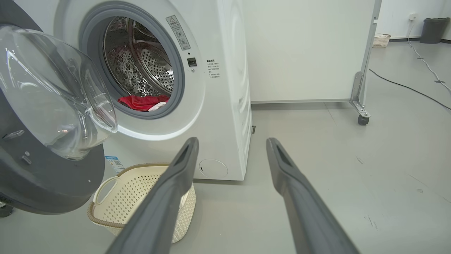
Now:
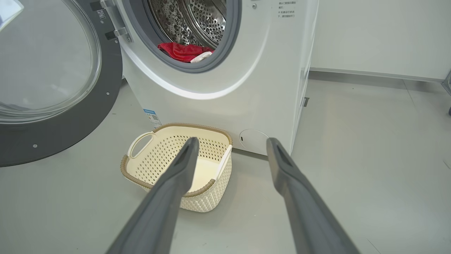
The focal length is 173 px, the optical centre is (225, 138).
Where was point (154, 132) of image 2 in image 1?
[118, 176]
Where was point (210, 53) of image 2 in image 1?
[164, 103]
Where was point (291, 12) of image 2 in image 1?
[217, 74]
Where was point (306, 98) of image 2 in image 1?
[253, 126]
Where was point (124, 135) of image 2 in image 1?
hidden
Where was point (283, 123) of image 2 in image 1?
[232, 151]
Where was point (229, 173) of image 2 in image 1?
[193, 201]
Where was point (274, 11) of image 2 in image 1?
[206, 74]
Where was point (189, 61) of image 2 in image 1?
[147, 110]
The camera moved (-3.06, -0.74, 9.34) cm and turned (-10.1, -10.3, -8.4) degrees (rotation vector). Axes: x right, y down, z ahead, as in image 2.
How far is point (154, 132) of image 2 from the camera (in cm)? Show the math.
In image 1: (118, 176)
Lens distortion: small
Corrected for the turn = (118, 176) rotated by (10.1, 10.3, 8.4) degrees = (156, 131)
Disparity in x = 156 − 154 = 2 px, too small to triangulate
Depth ≈ 57.6 cm
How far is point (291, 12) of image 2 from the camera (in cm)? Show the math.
In image 1: (217, 74)
Lens distortion: small
Corrected for the turn = (217, 74) rotated by (10.1, 10.3, 8.4) degrees = (262, 37)
Disparity in x = 262 − 291 = -29 px
Pixels from centre = 262 − 225 = 37 px
Depth = (focal length × move right − pixels from centre × move ahead) ÷ disparity = (173 × (-3.06) − 37 × 9.34) ÷ (-29) = (-529.38 − 345.58) ÷ (-29) = -874.96 ÷ (-29) = 30.2 cm
